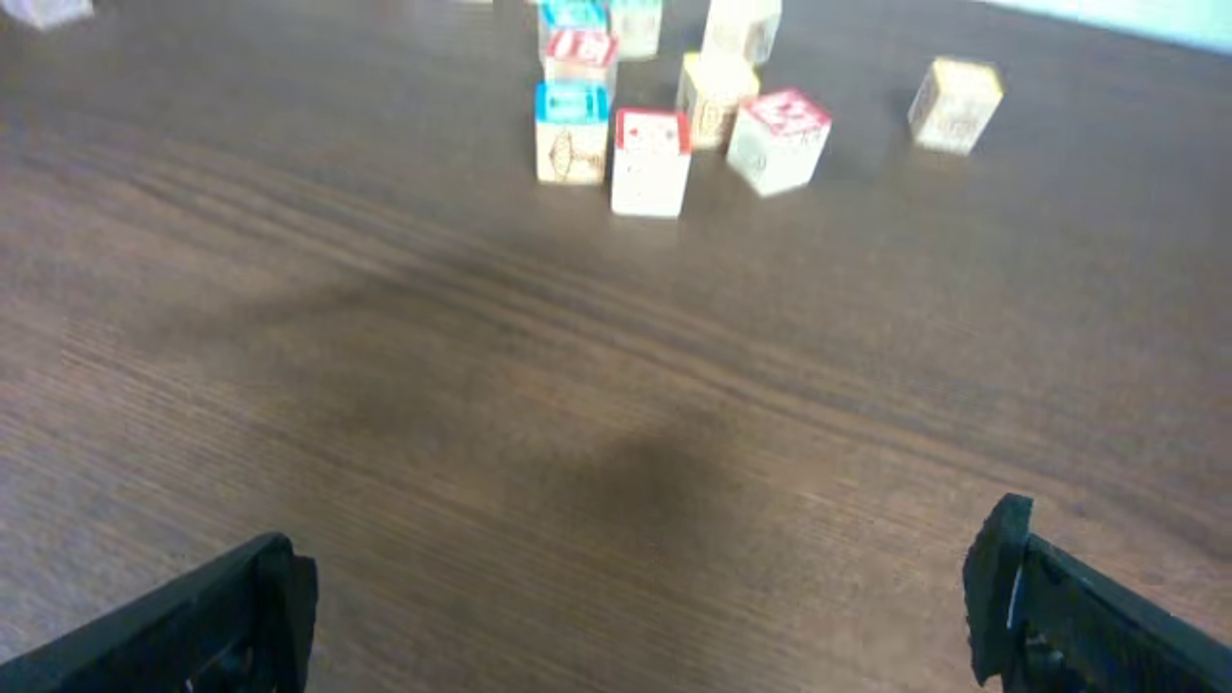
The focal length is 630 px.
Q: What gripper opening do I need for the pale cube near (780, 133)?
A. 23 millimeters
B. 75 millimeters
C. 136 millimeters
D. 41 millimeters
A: D
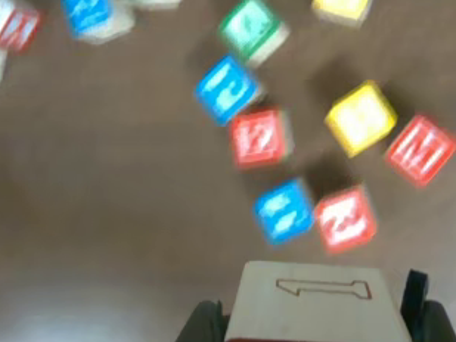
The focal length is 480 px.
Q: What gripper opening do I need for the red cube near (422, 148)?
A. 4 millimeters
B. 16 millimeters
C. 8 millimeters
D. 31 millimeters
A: D
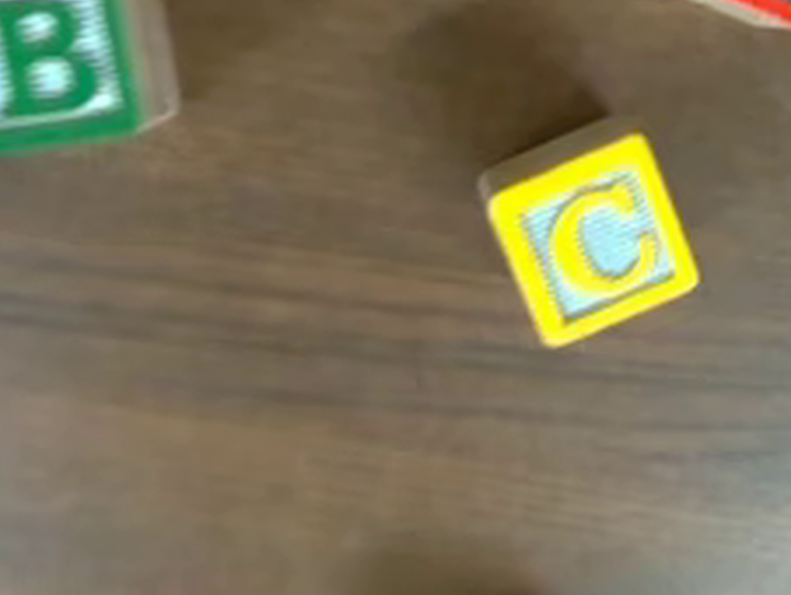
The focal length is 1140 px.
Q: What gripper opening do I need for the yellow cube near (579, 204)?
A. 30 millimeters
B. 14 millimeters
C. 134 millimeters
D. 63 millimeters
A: A
